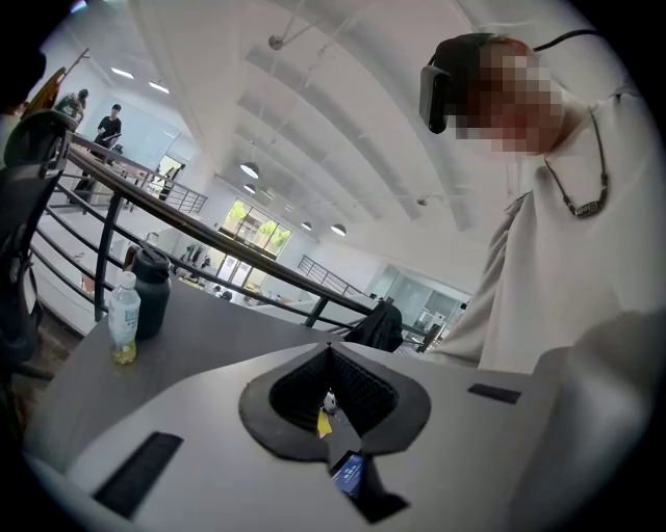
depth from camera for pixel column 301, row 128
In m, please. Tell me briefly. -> The range from the camera to pixel column 301, row 128 is 2.99 m.
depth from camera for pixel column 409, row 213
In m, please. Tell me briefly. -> The range from the camera to pixel column 409, row 213 is 3.87 m.
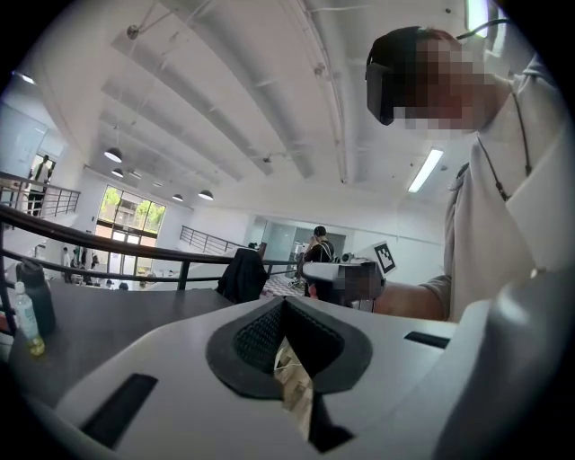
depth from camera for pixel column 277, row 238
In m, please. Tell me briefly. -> The range from the camera to pixel column 277, row 238 is 5.45 m.
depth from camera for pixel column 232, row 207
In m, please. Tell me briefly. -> The range from the camera to pixel column 232, row 207 is 4.88 m.
